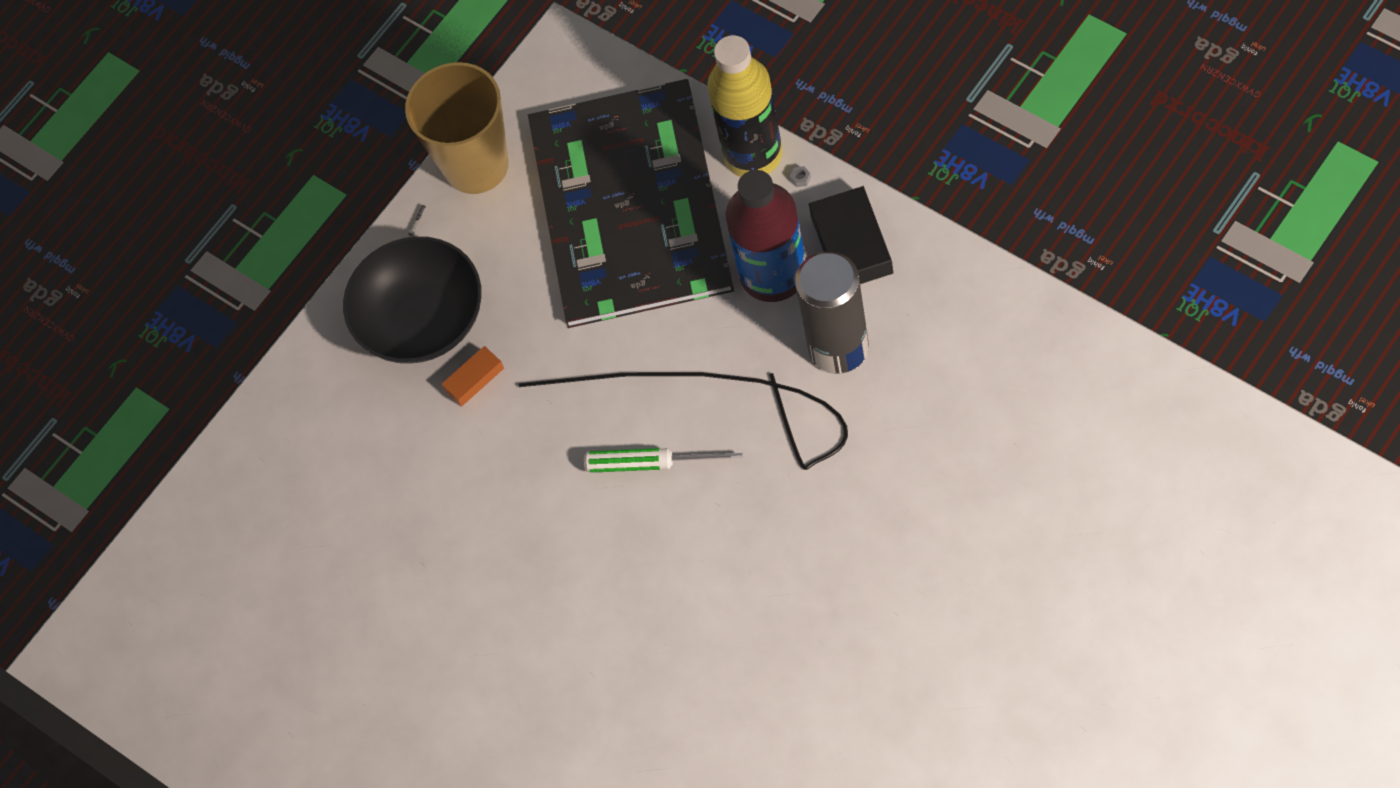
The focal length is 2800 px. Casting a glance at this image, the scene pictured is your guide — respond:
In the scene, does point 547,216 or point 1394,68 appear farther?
point 1394,68

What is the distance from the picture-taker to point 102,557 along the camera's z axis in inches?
96.19

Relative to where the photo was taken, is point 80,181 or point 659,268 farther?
point 80,181

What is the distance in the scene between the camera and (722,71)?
7.877 ft

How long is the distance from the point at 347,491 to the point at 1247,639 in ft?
2.56

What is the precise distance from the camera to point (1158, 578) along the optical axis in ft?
7.60

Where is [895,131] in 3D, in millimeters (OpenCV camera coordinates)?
(226, -303, 3229)

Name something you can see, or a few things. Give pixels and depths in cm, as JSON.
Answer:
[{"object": "cup", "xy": [457, 118], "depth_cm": 255.1}, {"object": "nut", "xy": [800, 181], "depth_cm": 251.2}]

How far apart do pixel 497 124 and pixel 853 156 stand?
2.721ft

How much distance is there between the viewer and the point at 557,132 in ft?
8.40

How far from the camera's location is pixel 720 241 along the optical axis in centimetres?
249.1

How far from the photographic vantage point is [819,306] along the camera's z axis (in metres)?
2.32

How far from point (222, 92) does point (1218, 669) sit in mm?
1588

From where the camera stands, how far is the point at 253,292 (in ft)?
10.63

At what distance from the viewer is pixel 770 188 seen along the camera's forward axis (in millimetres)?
2343

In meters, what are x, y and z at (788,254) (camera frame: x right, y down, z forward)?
(0.076, -0.120, 2.408)

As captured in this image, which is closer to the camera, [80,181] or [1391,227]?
[1391,227]

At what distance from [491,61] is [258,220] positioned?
33.6 cm
